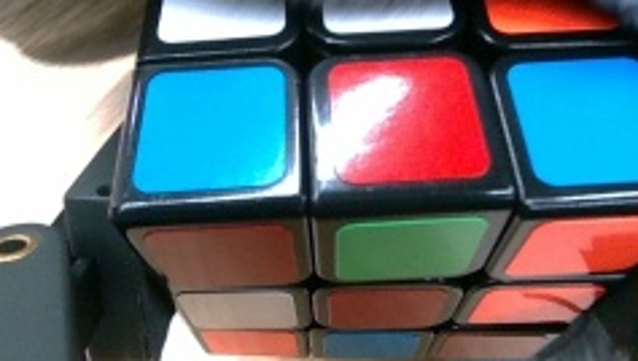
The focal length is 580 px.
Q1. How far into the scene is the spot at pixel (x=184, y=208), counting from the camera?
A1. 6.4 cm.

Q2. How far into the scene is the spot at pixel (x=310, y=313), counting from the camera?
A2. 9.1 cm.

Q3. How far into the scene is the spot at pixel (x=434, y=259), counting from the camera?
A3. 7.5 cm.

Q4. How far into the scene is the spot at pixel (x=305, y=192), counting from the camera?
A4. 6.5 cm.

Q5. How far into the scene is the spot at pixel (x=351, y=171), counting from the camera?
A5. 6.6 cm.

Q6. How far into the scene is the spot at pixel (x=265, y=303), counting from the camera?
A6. 8.7 cm.

